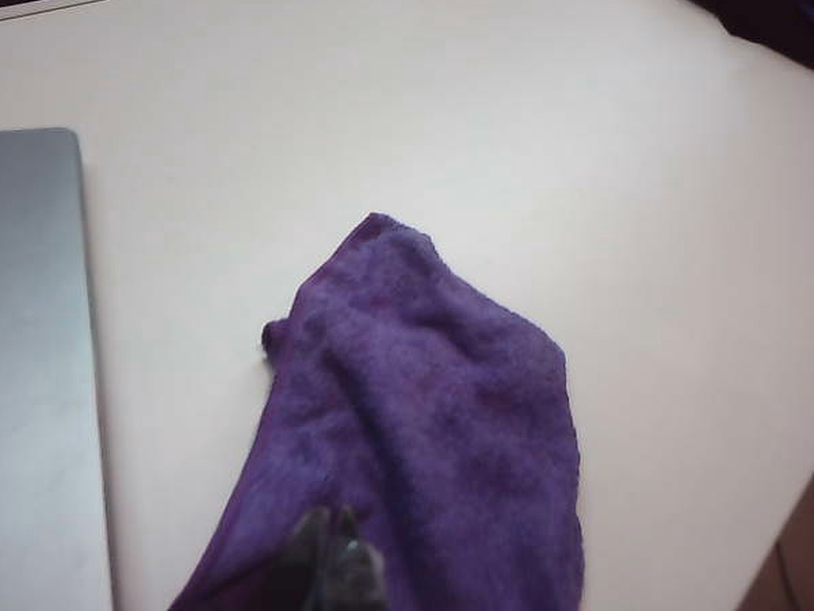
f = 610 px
(1) Which edge should a side-to-side scan start from, right or left, if the silver-grey laptop is meant to come ahead of the purple rag?
A) left
B) right
Solution: A
(2) If the next step is backing off from the silver-grey laptop, which way, right or left in the camera image, should the gripper head?
A) left
B) right
Solution: B
